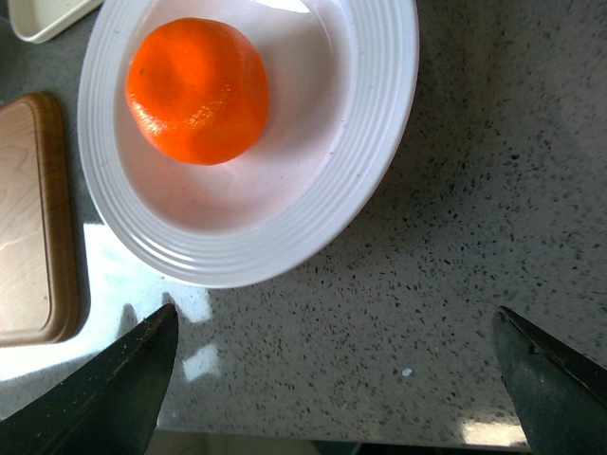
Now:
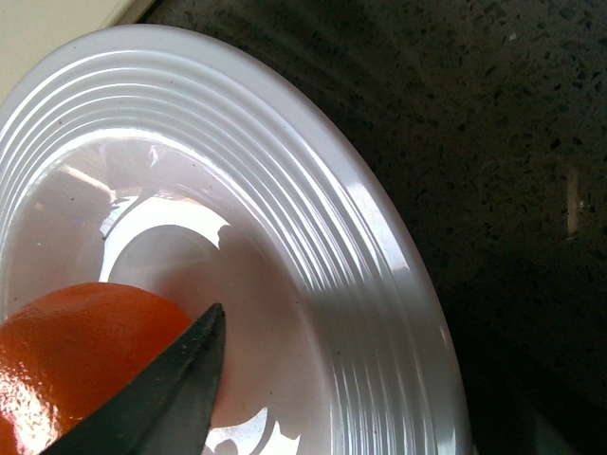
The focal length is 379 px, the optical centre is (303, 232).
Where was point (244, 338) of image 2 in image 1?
[293, 91]
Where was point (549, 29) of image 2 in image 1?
out of view
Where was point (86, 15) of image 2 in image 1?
out of view
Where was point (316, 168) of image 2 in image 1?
out of view
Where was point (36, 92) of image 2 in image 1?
out of view
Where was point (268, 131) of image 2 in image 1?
out of view
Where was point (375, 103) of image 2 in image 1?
out of view
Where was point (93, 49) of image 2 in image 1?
out of view
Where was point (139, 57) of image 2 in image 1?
out of view
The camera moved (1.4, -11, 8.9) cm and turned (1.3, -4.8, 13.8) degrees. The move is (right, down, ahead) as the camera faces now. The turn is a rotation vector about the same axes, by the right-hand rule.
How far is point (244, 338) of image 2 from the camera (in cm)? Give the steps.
Same point in image 1: (293, 91)
Lens distortion: small
Without the rotation = (293, 91) rotated by (-1.3, 4.8, -13.8) degrees = (292, 104)
Disparity in y = 104 - 338 = -234 px
Pixels from centre = 104 - 232 = -128 px
Depth = (focal length * move down - pixels from centre * move ahead) / disparity = (379 * (-11) - (-128) * 8.9) / (-234) = (-4169 - (-1139.2)) / (-234) = -3029.8 / (-234) = 12.9 cm
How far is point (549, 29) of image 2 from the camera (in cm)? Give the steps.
Same point in image 1: out of view, so can't triangulate
Depth: about 8.5 cm
